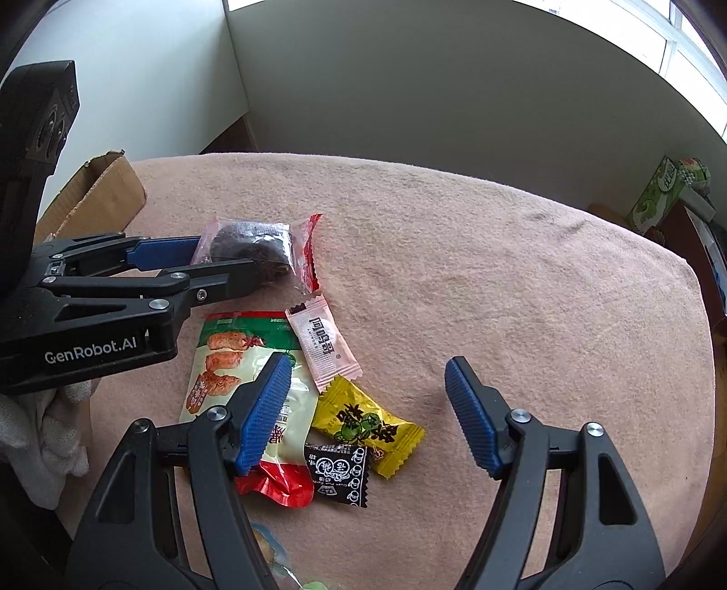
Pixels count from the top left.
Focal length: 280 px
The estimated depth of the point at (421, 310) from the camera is 5.7 in.
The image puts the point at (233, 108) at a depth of 22.4 in.
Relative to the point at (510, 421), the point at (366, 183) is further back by 5.1 in.
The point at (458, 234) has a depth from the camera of 6.7 in.
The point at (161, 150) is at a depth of 16.2 in.
